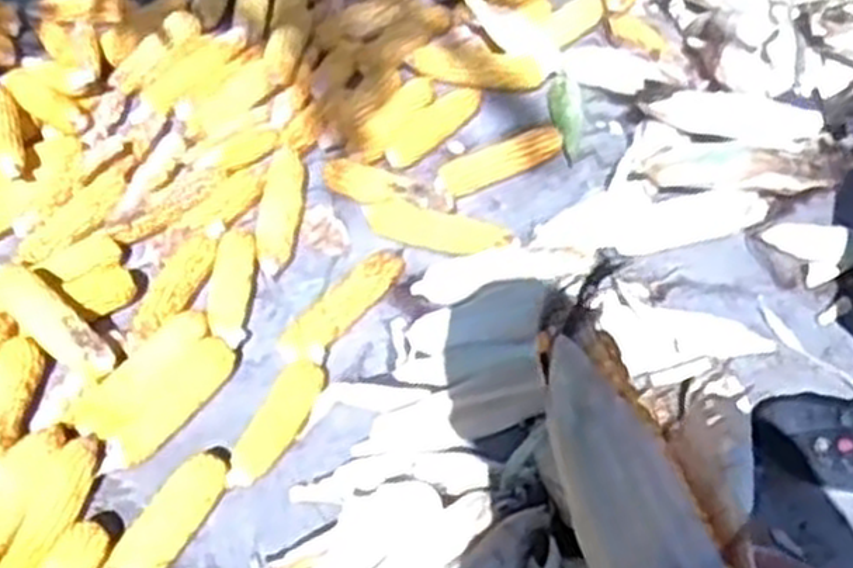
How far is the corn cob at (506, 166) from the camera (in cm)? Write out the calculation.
Endpoints: (435, 189), (561, 137)
Physical size ~ 19.0 cm
Size in pixels = sqrt((561 - 435)**2 + (189 - 137)**2) = 136 px
Focal length ~ 1060 px
Depth = focal length * physical size / size in pixels = 1060 * 19.0 / 136 = 148.1 cm
